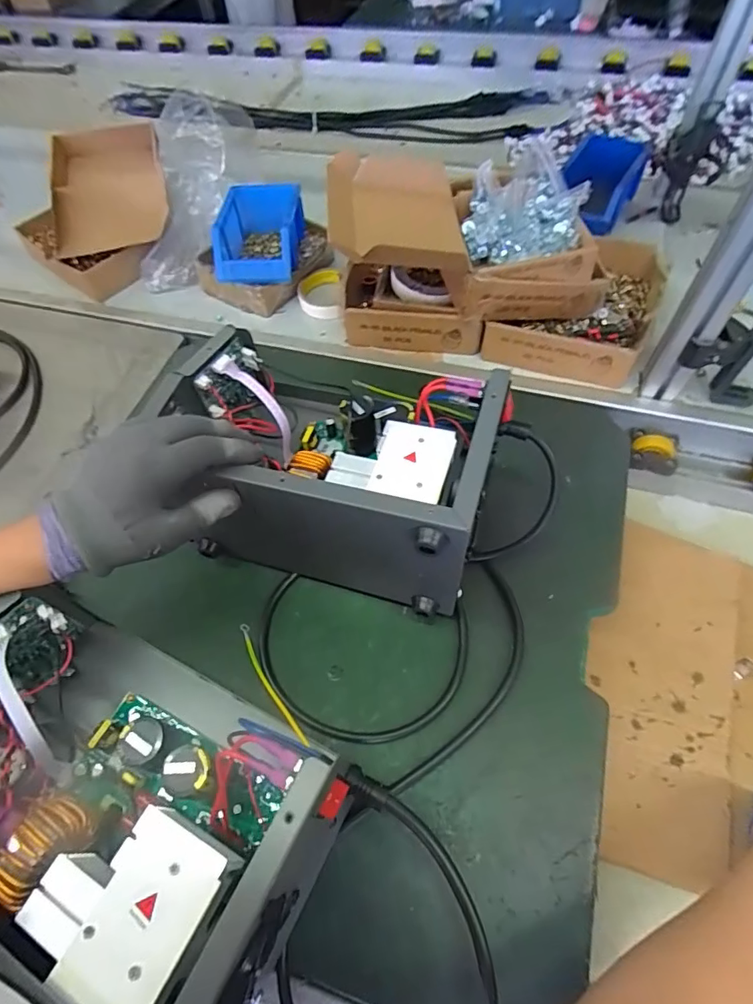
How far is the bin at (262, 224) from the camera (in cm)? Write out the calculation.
Endpoints: (258, 183), (258, 286)
Physical span ≈ 14.7 cm
Apparent span = 286 − 183 = 103 px
Focal length ≈ 500 px
Distance from the camera = focal length × physical span ÷ apparent span = 500 × 14.7 ÷ 103 = 71.4 cm
